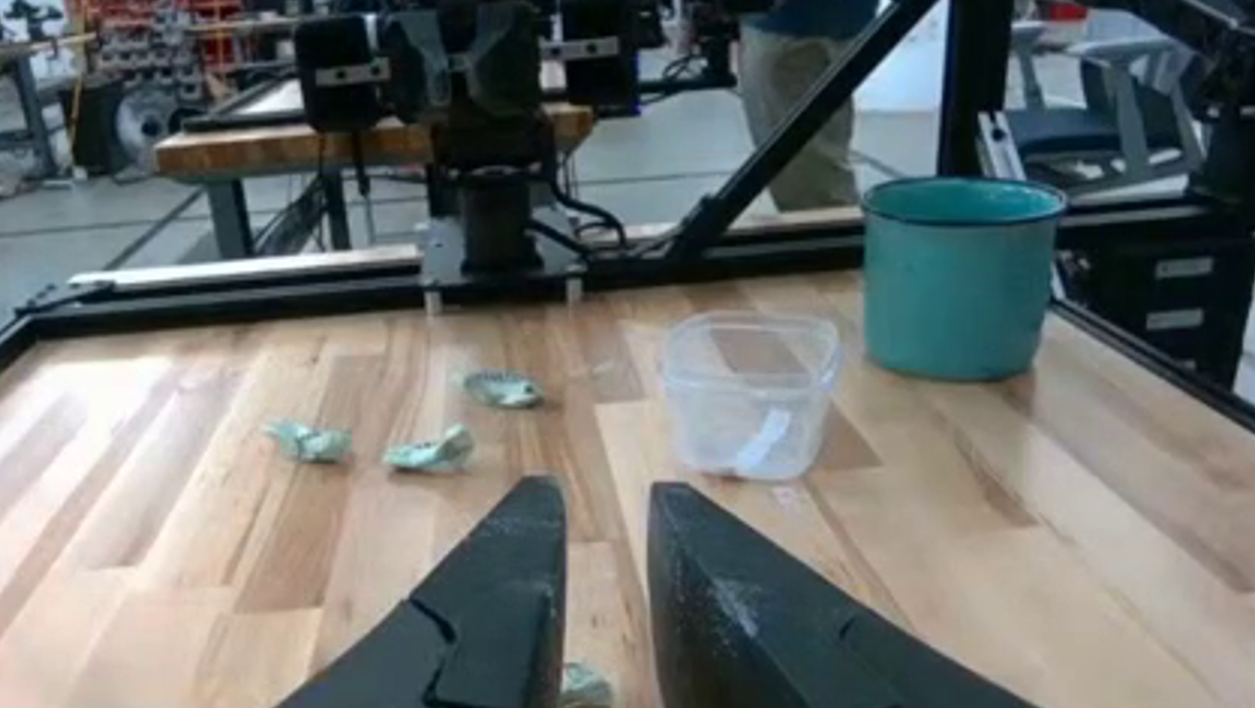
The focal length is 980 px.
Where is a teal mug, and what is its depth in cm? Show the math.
Position in the image: (958, 230)
Edge pixels: (868, 278), (1048, 278)
Apparent span = 1048 - 868 = 180 px
True span ≈ 9.6 cm
Depth = focal length × true span / apparent span = 980 × 9.6 / 180 = 52.3 cm
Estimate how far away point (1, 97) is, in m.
4.652
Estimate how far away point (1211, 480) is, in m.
0.441
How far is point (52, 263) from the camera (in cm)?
355.5
